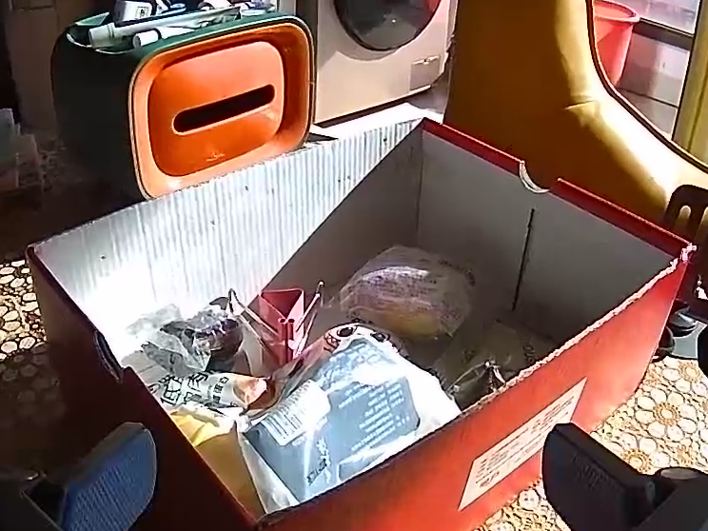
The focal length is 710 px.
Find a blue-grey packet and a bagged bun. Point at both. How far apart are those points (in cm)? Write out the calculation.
Blue-grey packet: at (349, 420), depth ≈ 31.8 cm
Bagged bun: at (406, 286), depth ≈ 41.9 cm
Offset in the image plane ≈ 6.6 cm
Depth offset = 41.9 − 31.8 = 10.1 cm
Straight-line distance = √(offset in the image plane² + depth offset²) = √(6.6² + 10.1²) = 12.1 cm
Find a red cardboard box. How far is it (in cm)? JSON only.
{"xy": [435, 477], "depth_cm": 25.7}
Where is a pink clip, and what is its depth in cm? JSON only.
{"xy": [287, 315], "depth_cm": 40.5}
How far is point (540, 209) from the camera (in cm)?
42.7
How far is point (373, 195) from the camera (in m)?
0.483
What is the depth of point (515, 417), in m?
0.279
